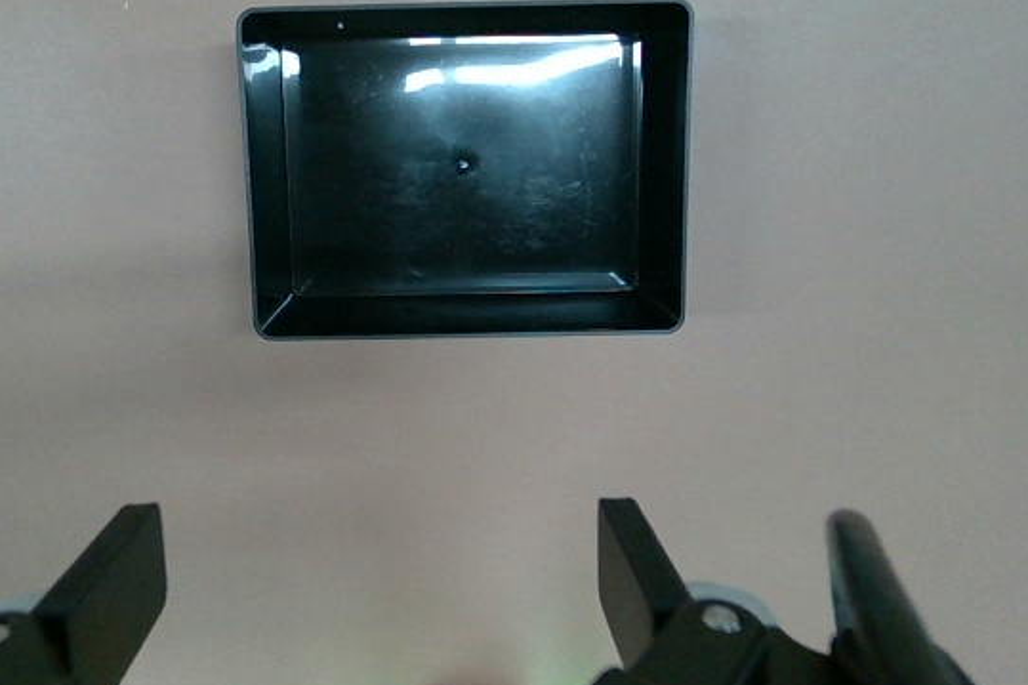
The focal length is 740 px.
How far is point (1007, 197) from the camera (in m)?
0.620
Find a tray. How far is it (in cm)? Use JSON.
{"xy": [466, 168], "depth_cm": 63.1}
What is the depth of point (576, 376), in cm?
65.7
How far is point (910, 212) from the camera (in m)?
0.625
